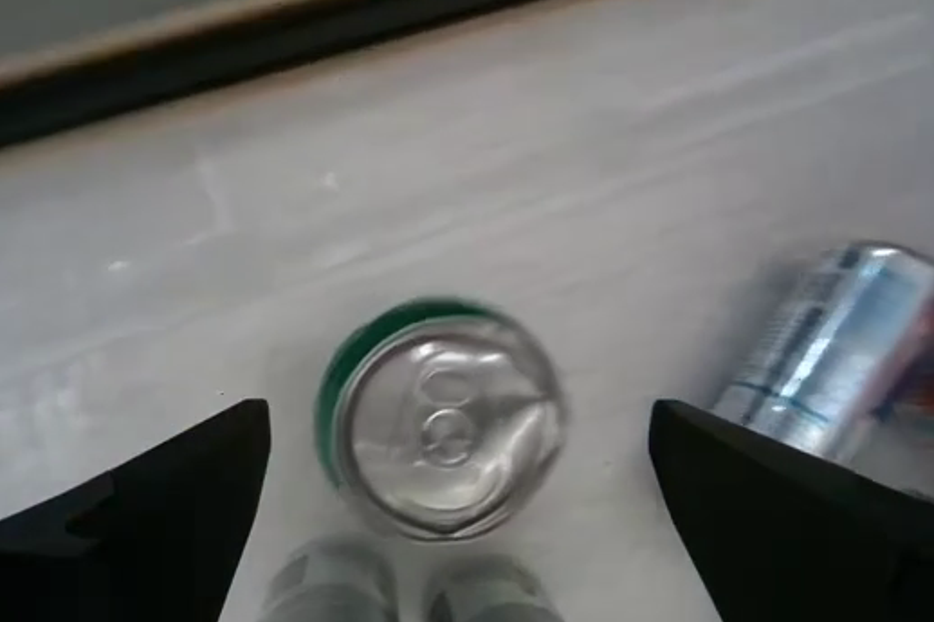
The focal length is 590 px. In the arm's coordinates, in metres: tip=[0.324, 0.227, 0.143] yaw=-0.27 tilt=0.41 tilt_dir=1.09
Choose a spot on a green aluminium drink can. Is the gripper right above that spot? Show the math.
Green aluminium drink can: pixel (415, 460)
Where the gripper would land: (397, 382)
Offset right in the image ≈ -0.006 m, after correcting for the viewing angle (in raw pixels, the point is right of the landing spot)
Offset up in the image ≈ -0.010 m
Image right, in the arm's axes = (cos(yaw), sin(yaw)) = (cos(-0.27), sin(-0.27)) = (0.964, -0.267)
Image up, in the arm's axes = (-sin(yaw), cos(yaw)) = (0.267, 0.964)
Move = offset right × image right + offset up × image up = -0.006 × (0.964, -0.267) + (-0.010) × (0.267, 0.964) = (-0.008, -0.008) m
New position = tip + move = (0.324, 0.227) + (-0.008, -0.008) = (0.316, 0.219) m
Distance to move = √((-0.008)² + (-0.008)²) = 0.011 m
Lined up (within 0.02 m)? 0.011 < 0.02, so yes
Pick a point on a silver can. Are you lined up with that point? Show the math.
Silver can: pixel (851, 332)
Where the gripper would land: (397, 382)
Offset right in the image ≈ 0.170 m
Offset up in the image ≈ 0.021 m
Image right, in the arm's axes = (cos(yaw), sin(yaw)) = (cos(-0.27), sin(-0.27)) = (0.964, -0.267)
Image up, in the arm's axes = (-sin(yaw), cos(yaw)) = (0.267, 0.964)
Move = offset right × image right + offset up × image up = 0.170 × (0.964, -0.267) + 0.021 × (0.267, 0.964) = (0.169, -0.025) m
New position = tip + move = (0.324, 0.227) + (0.169, -0.025) = (0.493, 0.202) m
Distance to move = √(0.169² + (-0.025)²) = 0.171 m
Lined up (within 0.02 m)? 0.171 ≥ 0.02, so no
